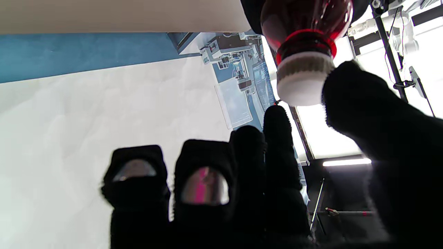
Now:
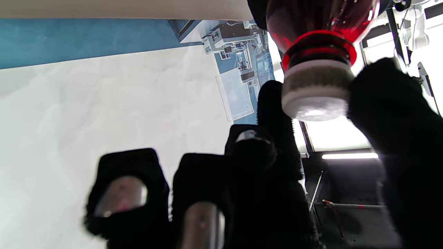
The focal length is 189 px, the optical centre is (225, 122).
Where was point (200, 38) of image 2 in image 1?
[198, 49]
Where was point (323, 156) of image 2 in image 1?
[323, 163]
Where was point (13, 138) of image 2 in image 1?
[18, 148]
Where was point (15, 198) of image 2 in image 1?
[18, 209]
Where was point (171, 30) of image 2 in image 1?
[170, 42]
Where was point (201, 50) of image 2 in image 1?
[200, 61]
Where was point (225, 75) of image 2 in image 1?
[224, 84]
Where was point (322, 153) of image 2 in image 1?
[322, 160]
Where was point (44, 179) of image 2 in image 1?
[48, 189]
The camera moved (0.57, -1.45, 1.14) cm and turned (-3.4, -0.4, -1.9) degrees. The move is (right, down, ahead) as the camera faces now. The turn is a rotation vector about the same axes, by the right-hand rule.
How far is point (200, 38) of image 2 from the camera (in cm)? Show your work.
In image 1: (198, 49)
Lens distortion: small
With the camera's turn undone = (198, 49) rotated by (3.4, 0.4, 1.9) degrees = (201, 35)
Parallax in y = 35 − 38 = -3 px, too small to triangulate
Depth by eye ≈ 76.3 cm
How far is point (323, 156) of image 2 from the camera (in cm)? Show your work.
In image 1: (323, 163)
Lens distortion: small
With the camera's turn undone = (323, 163) rotated by (3.4, 0.4, 1.9) degrees = (322, 155)
Parallax in x = 322 − 323 = -1 px, too small to triangulate
Depth by eye ≈ 296.9 cm
